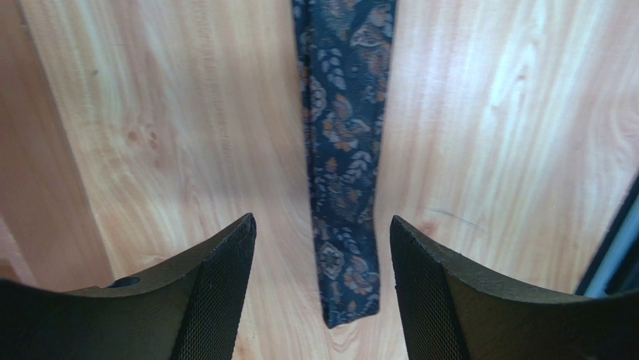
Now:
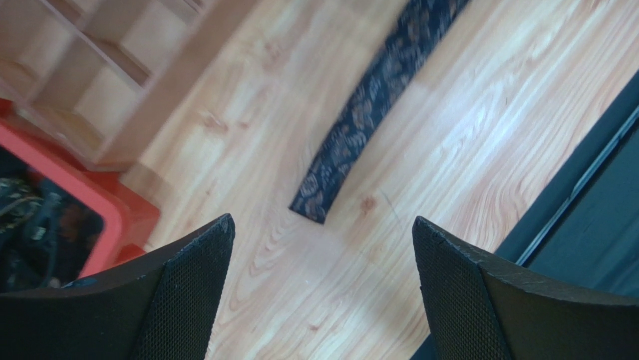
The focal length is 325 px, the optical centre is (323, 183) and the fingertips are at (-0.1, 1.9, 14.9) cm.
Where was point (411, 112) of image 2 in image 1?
[415, 88]
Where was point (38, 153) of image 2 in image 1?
out of view
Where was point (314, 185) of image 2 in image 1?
[338, 255]
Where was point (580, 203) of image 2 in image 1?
out of view
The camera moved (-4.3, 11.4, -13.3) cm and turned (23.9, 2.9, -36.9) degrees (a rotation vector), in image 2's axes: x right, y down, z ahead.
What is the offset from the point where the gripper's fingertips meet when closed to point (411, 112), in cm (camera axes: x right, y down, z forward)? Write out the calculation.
Match in image 1: (415, 88)
Lens distortion: small
With the camera's turn undone = (415, 88) rotated by (-23.9, -2.9, 36.9) degrees = (394, 286)
Shift in y = 286 - 112 = 174 px
Pixels from centre = 286 - 183 = 103 px
Depth = (focal length × move down - pixels from centre × move ahead) / shift = (325 × 11.4 - 103 × (-13.3)) / 174 = (3705 - (-1369.9)) / 174 = 5074.9 / 174 = 29.2 cm
Right of the camera = (x - centre x) × depth / focal length = (411 - 323) × 29.2 / 325 = 7.9 cm
Down from the camera = (y - centre y) × depth / focal length = (112 - 183) × 29.2 / 325 = -6.4 cm
Offset = (right, down, depth) - fingertips = (7.9, -6.4, 29.2) - (-0.1, 1.9, 14.9) = (8.0, -8.3, 14.3) cm
Between the fingers? no
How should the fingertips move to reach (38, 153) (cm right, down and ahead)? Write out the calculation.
Match in image 1: out of view, so can't triangulate
Depth by eye ≈ 26.3 cm
Right of the camera ≈ -23.5 cm
Down from the camera ≈ -2.4 cm
Offset = (right, down, depth) - fingertips = (-23.5, -2.4, 26.3) - (-0.1, 1.9, 14.9) = (-23.4, -4.3, 11.4) cm
Between the fingers? no
